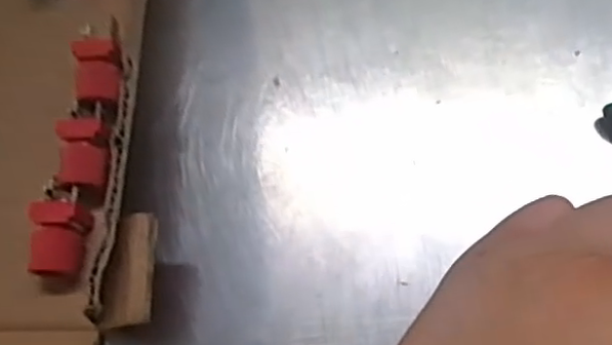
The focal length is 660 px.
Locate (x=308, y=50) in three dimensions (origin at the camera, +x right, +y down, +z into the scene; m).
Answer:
(0.005, -0.062, 0.356)

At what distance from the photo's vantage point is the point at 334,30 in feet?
1.213

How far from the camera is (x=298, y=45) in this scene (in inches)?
13.90

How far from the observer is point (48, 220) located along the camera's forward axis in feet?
0.756

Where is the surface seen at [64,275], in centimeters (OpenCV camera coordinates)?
(-7.4, 3.4, 23.4)

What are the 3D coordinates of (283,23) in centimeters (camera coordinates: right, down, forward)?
(-0.7, -7.4, 35.1)

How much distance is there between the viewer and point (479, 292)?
0.560ft

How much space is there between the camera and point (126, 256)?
210mm

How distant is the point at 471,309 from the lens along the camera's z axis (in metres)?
0.168

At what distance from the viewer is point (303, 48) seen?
0.355m

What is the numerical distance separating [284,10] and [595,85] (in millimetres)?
210

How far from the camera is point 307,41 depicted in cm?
35.7

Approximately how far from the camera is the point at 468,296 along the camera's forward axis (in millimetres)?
172
